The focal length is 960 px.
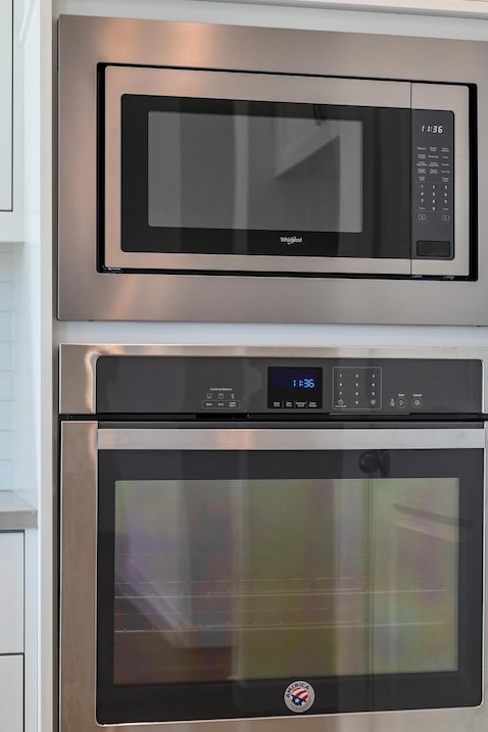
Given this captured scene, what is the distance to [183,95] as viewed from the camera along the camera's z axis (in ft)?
4.88

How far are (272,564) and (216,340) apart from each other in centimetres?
36

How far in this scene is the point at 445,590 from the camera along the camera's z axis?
1525 millimetres

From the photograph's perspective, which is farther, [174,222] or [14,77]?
[14,77]

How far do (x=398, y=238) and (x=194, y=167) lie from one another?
0.34 m

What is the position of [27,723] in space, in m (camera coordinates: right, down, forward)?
(-0.33, 0.55, 1.47)

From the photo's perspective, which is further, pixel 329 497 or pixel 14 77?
pixel 14 77

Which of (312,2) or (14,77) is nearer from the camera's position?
(312,2)

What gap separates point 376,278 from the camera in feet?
5.05

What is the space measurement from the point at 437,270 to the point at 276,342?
0.29 meters

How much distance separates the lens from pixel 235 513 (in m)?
1.48

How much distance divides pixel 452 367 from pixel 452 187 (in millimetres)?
291

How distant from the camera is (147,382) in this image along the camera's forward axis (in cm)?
146

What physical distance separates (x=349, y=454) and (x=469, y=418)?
8.3 inches

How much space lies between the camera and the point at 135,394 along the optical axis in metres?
1.45

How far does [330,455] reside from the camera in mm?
1502

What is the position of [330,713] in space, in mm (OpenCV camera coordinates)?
(134, 541, 1484)

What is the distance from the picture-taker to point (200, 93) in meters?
1.49

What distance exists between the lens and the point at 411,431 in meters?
1.52

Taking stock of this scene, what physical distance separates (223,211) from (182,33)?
278 millimetres

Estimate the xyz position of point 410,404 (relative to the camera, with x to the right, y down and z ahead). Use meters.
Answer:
(0.27, 0.06, 1.53)
